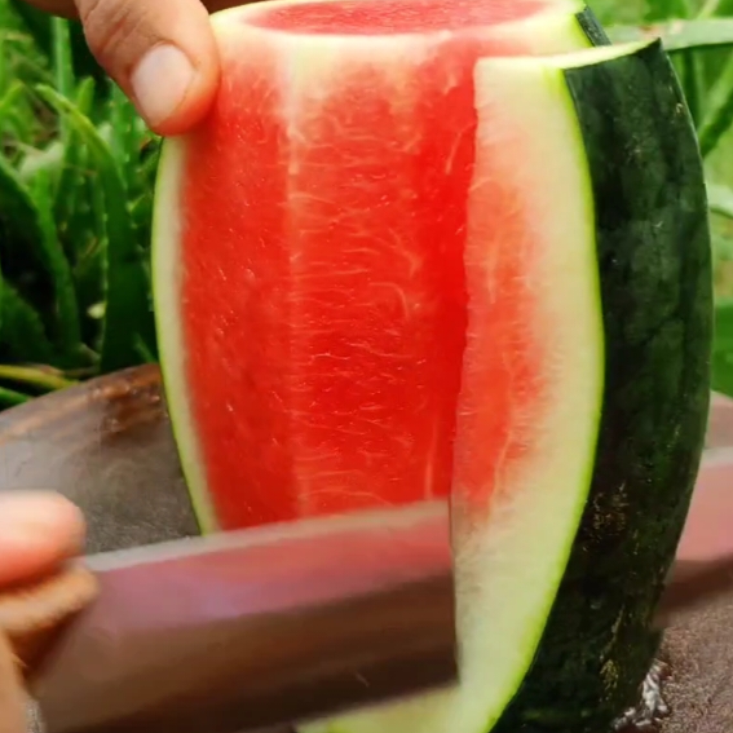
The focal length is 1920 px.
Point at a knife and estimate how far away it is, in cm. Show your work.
Position in the image: (234, 635)
Edges: (25, 675), (451, 588)
Apparent span = √((451 − 25)² + (675 − 588)²) = 435 px
True span ≈ 10.9 cm
Depth = focal length × true span ÷ apparent span = 1920 × 10.9 ÷ 435 = 48.1 cm
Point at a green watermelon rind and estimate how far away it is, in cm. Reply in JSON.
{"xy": [618, 445], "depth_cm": 51.1}
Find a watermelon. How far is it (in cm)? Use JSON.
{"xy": [451, 335], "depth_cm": 53.1}
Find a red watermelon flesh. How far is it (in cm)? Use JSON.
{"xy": [350, 257], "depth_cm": 52.4}
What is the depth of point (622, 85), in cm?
50.6
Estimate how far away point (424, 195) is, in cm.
52.8
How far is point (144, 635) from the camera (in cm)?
47.1
